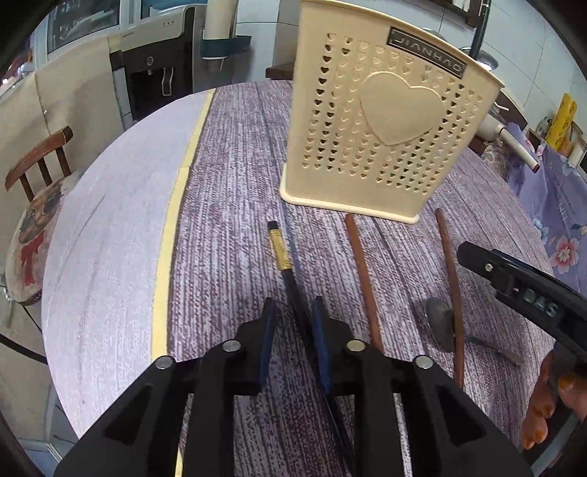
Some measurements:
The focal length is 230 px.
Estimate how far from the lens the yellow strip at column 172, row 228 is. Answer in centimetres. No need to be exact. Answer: 15cm.
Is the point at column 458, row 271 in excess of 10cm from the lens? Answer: Yes.
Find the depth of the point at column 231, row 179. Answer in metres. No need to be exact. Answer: 0.19m.
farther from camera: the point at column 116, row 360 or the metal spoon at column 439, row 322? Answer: The metal spoon at column 439, row 322.
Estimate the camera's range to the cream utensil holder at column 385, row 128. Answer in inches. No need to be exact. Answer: 5in.
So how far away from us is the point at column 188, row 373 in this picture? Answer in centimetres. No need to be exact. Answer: 6cm.
